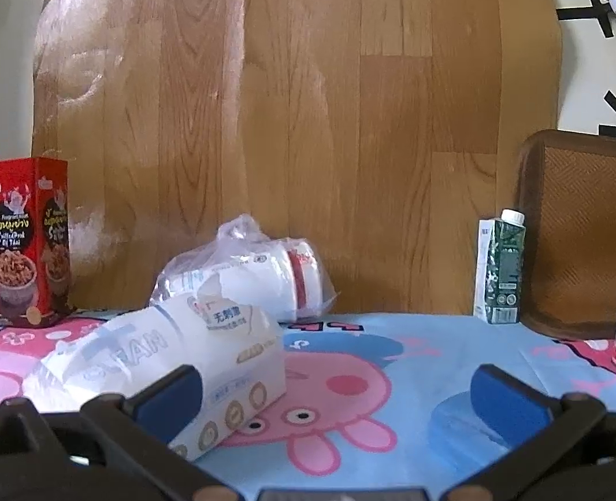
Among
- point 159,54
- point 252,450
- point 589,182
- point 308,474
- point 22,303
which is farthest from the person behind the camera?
point 159,54

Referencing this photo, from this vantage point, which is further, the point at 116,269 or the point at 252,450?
the point at 116,269

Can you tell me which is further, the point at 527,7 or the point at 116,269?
the point at 116,269

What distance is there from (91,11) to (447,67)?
50.7 centimetres

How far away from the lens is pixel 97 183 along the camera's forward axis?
0.552m

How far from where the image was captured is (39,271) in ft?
1.327

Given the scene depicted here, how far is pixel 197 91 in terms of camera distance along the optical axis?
20.47 inches

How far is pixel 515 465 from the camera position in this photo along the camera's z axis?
0.060 metres

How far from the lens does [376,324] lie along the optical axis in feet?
1.421

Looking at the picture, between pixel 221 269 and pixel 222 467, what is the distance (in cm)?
24.2

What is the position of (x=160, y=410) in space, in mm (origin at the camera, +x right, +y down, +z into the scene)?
(-41, 43, 108)

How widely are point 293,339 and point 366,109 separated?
0.935 feet

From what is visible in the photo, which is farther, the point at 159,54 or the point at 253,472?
the point at 159,54

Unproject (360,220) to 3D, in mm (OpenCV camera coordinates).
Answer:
(64, -37, 525)

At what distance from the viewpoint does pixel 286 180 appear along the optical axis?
1.730 feet

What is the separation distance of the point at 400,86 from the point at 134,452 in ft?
1.630

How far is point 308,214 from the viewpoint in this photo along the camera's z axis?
0.531 metres

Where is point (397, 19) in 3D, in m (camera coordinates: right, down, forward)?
(0.105, -0.285, 0.467)

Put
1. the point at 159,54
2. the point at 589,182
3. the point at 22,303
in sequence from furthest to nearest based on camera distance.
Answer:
the point at 159,54
the point at 589,182
the point at 22,303

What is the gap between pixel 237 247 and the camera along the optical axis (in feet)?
1.475

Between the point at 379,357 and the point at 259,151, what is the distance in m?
0.301

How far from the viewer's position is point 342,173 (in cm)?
51.7

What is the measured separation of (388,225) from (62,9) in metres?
0.590
